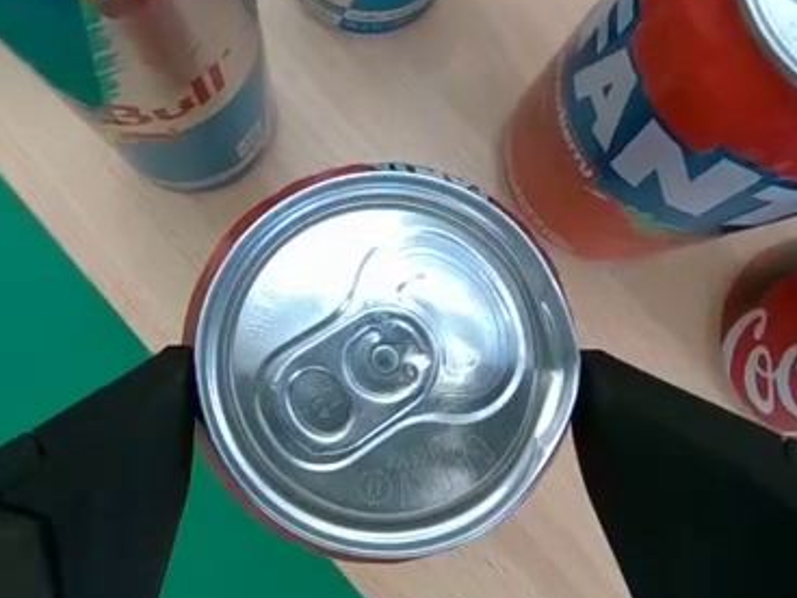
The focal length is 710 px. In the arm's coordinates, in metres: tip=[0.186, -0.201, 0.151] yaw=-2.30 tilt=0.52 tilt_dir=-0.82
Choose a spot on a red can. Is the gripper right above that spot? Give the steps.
Red can: at (382, 369)
Spot straight below the gripper: (385, 379)
Error right in the image ≈ -0.003 m
Error up in the image ≈ 0.002 m
Image right, in the arm's axes = (cos(yaw), sin(yaw)) = (cos(-2.30), sin(-2.30)) = (-0.666, -0.746)
Image up, in the arm's axes = (-sin(yaw), cos(yaw)) = (0.746, -0.666)
Move = error right × image right + error up × image up = -0.003 × (-0.666, -0.746) + 0.002 × (0.746, -0.666) = (0.003, 0.001) m
Goal = tip + move = (0.186, -0.201) + (0.003, 0.001) = (0.189, -0.200) m
Length of the move = √(0.003² + 0.001²) = 0.003 m
Lined up (within 0.02 m)? 0.003 < 0.02, so yes
